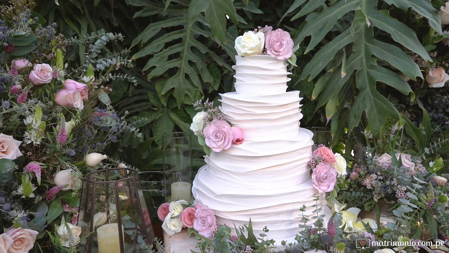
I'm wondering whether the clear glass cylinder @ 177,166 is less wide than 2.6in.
No
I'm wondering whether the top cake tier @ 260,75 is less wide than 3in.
No
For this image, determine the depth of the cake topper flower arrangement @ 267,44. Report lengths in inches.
55.8in
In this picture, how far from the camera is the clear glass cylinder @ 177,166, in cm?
164.9cm
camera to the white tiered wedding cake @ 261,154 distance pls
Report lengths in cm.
135.4cm
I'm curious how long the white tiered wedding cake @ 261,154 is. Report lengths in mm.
447mm
